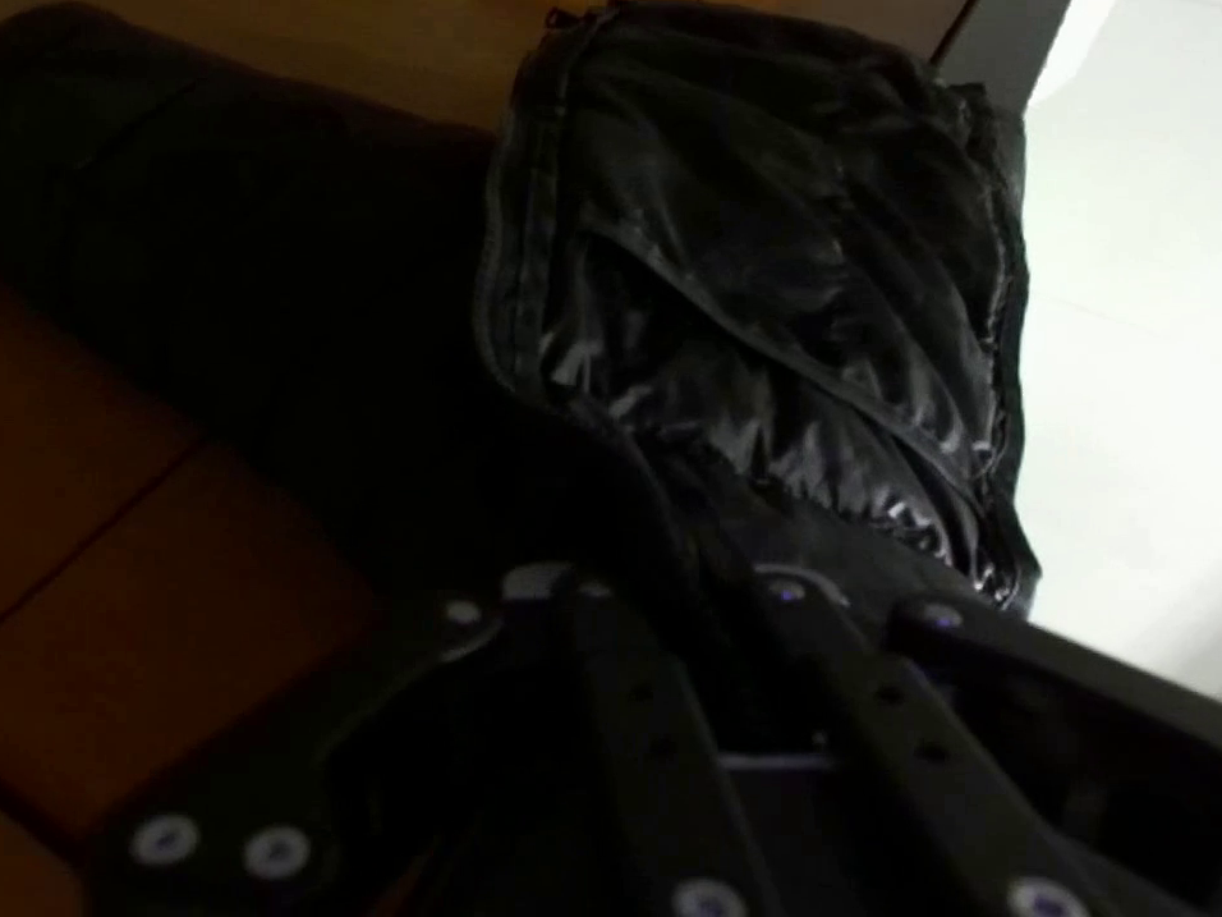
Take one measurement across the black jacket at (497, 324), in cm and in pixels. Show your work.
True size ~ 25.8 cm
Edges: (66, 326), (1020, 322)
Size in the image = sqrt((1020 - 66)**2 + (326 - 322)**2) = 954 px
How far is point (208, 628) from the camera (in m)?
0.22
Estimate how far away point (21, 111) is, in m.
0.26
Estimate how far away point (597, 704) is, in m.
0.10
